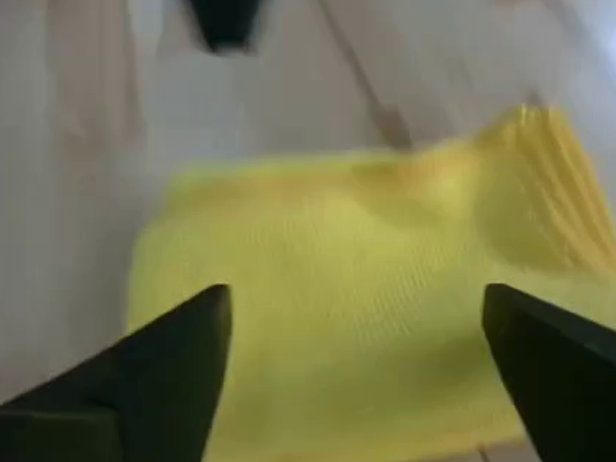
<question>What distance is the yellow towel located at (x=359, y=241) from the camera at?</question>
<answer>~6.0 inches</answer>
